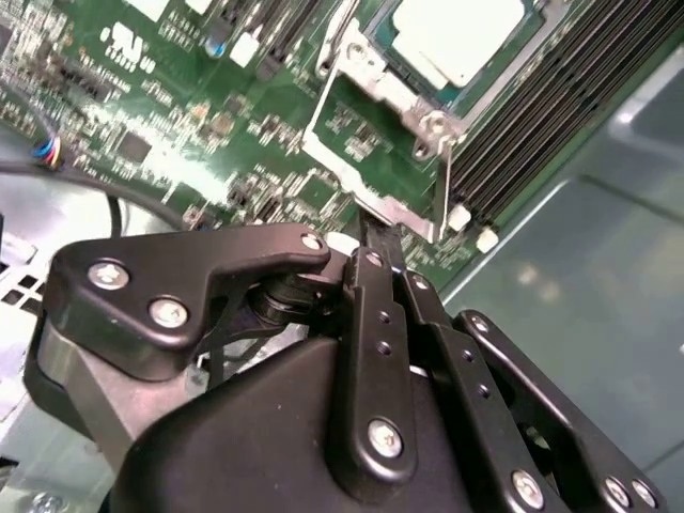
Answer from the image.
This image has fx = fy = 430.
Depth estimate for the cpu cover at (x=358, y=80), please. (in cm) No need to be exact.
17 cm
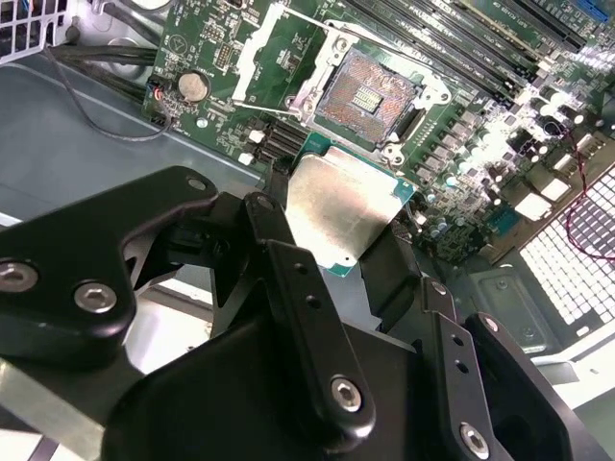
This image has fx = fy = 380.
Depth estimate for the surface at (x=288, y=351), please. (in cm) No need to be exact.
7 cm
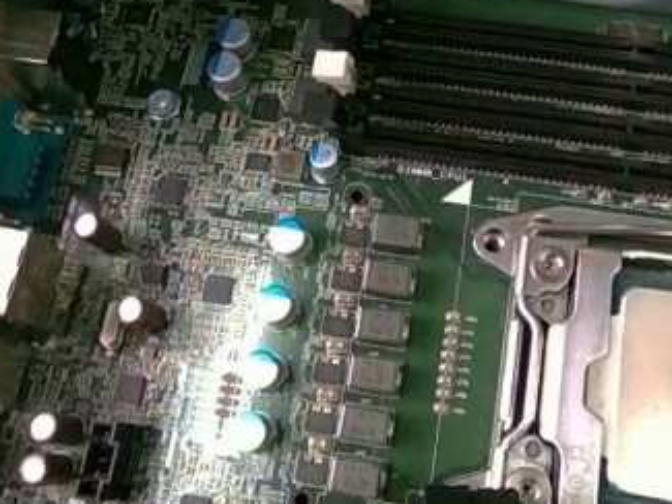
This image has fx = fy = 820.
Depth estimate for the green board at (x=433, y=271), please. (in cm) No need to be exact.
18 cm
